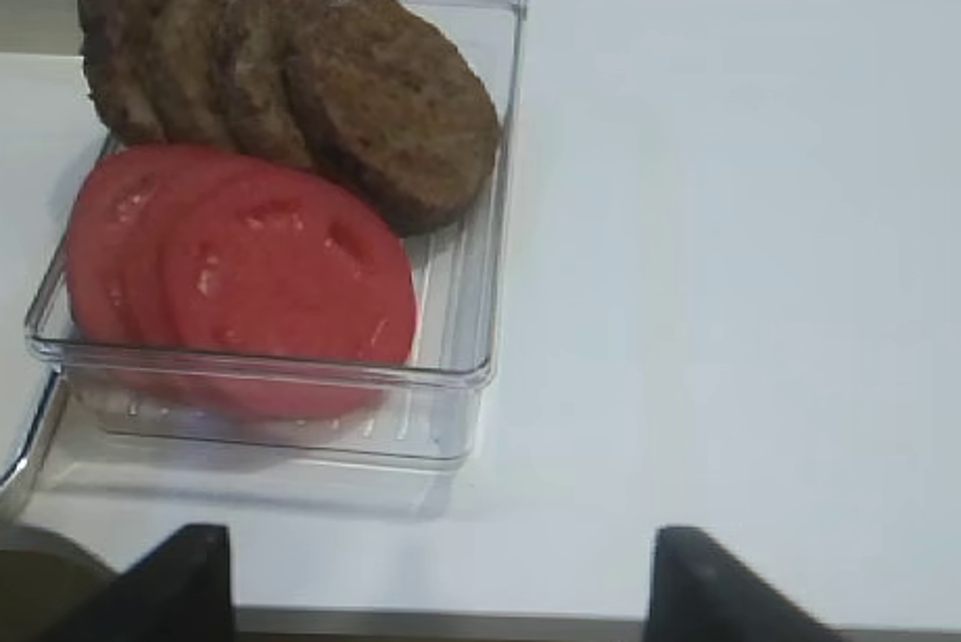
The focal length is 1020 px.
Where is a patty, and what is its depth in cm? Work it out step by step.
Location: (395, 118)
Edge pixels: (296, 31), (483, 182)
Apparent span = √((483 - 296)² + (182 - 31)²) = 240 px
True span ≈ 8.3 cm
Depth = focal length × true span / apparent span = 1020 × 8.3 / 240 = 35.3 cm
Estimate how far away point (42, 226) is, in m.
0.378
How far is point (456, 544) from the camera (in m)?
0.309
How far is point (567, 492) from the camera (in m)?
0.321
